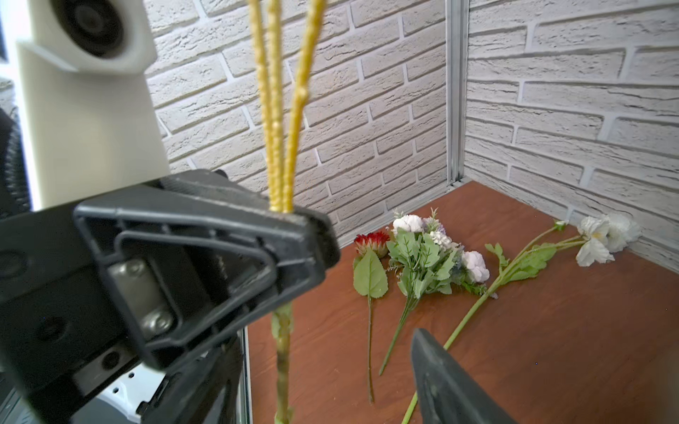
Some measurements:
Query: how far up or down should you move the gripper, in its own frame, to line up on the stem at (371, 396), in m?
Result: down by 0.324
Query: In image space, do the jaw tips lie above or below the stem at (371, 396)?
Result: above
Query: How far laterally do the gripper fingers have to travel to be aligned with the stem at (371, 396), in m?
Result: right by 0.074
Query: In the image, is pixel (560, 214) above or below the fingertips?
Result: above
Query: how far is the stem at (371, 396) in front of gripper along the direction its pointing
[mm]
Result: 143
